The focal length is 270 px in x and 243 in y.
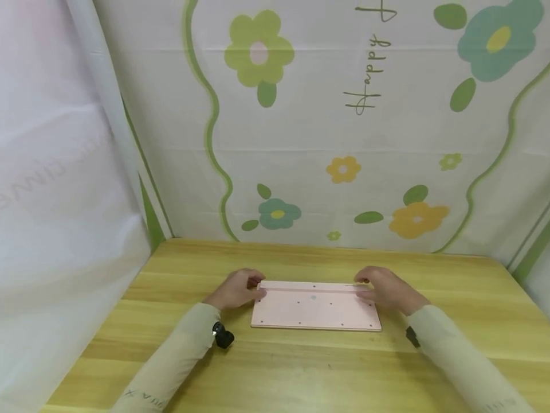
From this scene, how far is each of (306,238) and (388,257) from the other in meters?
0.252

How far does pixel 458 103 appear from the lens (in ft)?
1.659

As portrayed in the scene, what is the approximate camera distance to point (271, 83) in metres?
0.526

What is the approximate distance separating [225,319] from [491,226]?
2.424 feet

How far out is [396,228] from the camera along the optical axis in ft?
2.412

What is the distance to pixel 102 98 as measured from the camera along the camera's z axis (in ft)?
1.800

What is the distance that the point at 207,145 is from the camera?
628 millimetres

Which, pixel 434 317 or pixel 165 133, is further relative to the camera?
pixel 165 133

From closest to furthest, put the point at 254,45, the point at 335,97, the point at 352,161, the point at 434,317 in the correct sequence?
the point at 434,317, the point at 254,45, the point at 335,97, the point at 352,161

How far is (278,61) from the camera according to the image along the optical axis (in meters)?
0.495

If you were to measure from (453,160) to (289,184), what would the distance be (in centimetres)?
38.4

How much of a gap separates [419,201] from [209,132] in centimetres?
55.0

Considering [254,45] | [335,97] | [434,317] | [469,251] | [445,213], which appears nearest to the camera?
[434,317]

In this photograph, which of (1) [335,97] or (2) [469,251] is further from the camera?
(2) [469,251]

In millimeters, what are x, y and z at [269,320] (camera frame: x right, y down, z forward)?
(-12, 278, 587)

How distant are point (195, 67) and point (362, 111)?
0.343 metres

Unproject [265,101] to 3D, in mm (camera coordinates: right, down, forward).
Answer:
(-18, -240, 548)

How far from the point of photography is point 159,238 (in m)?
0.816

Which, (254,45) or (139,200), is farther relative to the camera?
(139,200)

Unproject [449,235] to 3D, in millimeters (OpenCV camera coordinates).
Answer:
(498, 92, 733)

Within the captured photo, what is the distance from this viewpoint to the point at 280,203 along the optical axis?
0.716 meters

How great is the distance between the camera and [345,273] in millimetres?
765

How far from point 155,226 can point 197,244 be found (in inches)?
5.23
